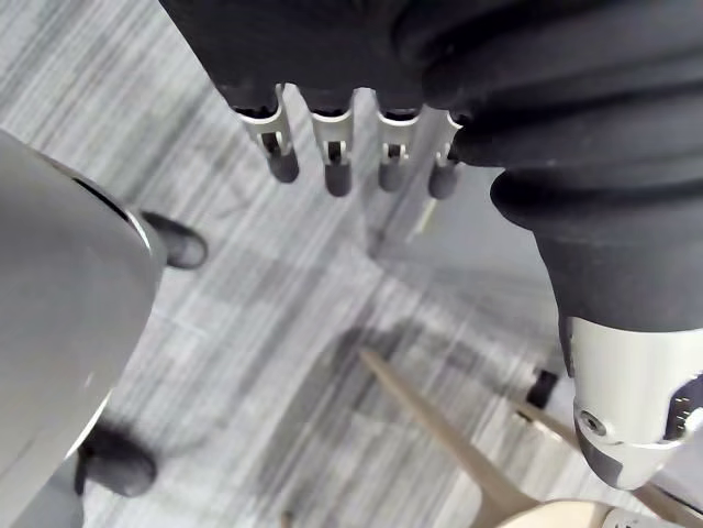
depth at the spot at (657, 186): 0.05 m
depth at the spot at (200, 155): 0.53 m
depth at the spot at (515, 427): 0.79 m
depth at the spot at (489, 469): 0.32 m
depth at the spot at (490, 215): 0.37 m
